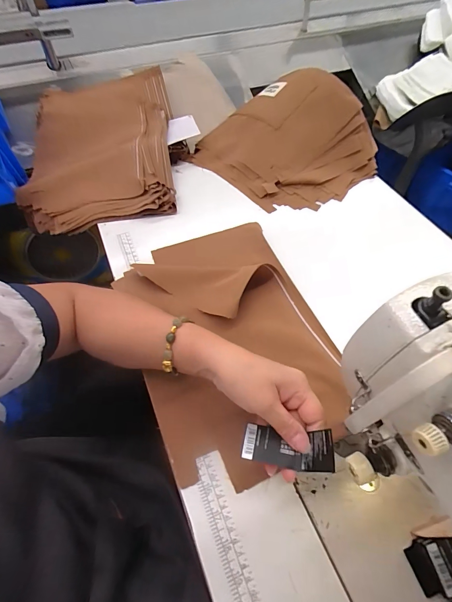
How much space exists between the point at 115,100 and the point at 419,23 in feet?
3.128

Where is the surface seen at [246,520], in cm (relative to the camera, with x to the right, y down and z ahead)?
(2.1, 21.7, 31.3)

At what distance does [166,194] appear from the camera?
55.9 cm

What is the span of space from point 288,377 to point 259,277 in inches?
7.27

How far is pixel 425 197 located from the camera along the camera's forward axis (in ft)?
3.817

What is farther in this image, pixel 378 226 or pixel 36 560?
pixel 378 226

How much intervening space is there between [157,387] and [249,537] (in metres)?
0.181

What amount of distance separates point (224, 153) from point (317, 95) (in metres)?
0.198

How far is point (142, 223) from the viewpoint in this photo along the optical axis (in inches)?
22.00

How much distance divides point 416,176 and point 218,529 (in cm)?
132.3

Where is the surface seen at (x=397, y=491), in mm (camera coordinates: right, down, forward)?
(177, 197, 328)

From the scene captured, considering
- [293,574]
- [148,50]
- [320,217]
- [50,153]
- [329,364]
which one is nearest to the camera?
[293,574]

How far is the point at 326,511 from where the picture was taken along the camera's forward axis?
0.318m

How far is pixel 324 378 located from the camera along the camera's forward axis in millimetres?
385

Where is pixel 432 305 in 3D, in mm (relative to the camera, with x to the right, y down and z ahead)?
(121, 3, 186)

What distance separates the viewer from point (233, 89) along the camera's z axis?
0.858 metres

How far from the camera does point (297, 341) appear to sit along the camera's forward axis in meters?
0.414

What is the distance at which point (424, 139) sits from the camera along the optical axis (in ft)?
3.734

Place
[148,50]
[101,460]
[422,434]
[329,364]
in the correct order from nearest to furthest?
1. [422,434]
2. [329,364]
3. [101,460]
4. [148,50]

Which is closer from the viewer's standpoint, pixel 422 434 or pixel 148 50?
pixel 422 434

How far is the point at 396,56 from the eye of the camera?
100.2 cm

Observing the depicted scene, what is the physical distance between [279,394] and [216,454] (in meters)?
0.110
